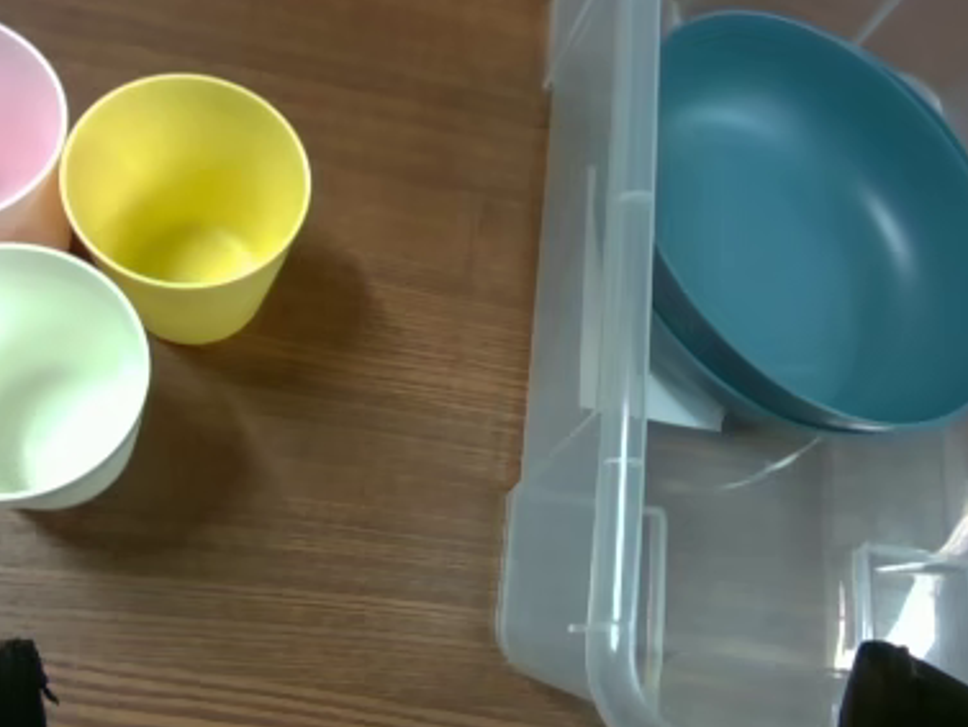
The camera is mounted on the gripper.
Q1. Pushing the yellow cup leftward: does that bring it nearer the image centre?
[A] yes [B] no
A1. [B]

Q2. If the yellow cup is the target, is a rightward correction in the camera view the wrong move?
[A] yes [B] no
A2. [A]

